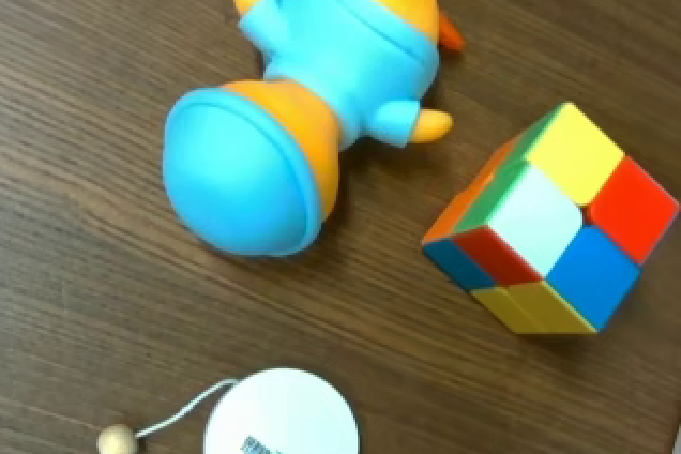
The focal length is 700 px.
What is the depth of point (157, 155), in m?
0.22
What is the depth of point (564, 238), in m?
0.20
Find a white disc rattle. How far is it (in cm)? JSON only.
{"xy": [281, 437], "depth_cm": 22.1}
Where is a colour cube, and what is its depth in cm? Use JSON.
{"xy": [542, 238], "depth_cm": 20.2}
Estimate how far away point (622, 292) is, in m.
0.21
